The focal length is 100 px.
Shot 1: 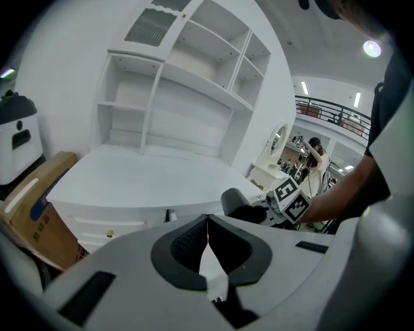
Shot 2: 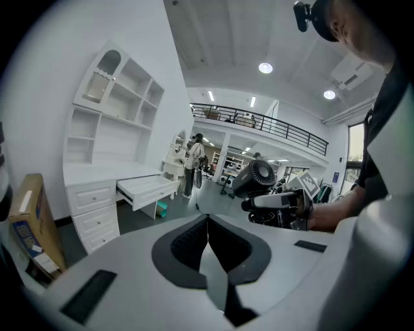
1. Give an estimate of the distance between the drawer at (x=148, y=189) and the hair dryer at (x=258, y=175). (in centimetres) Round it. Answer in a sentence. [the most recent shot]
The distance from the drawer at (x=148, y=189) to the hair dryer at (x=258, y=175) is 78 centimetres.
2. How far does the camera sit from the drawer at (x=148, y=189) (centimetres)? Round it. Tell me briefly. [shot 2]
The depth of the drawer at (x=148, y=189) is 70 centimetres.
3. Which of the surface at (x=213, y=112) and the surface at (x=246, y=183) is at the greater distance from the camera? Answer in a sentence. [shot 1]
Given the surface at (x=213, y=112) and the surface at (x=246, y=183), the farther one from the lens is the surface at (x=213, y=112).
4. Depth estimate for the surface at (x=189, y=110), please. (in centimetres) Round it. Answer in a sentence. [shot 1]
The photo places the surface at (x=189, y=110) at a depth of 71 centimetres.
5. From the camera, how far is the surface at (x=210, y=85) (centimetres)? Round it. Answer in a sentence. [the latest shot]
The distance between the lens and the surface at (x=210, y=85) is 434 centimetres.
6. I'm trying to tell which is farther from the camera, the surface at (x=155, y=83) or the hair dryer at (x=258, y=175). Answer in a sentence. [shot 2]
Looking at the surface at (x=155, y=83) and the hair dryer at (x=258, y=175), the one further back is the surface at (x=155, y=83).
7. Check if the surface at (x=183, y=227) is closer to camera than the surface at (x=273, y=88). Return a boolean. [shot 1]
True
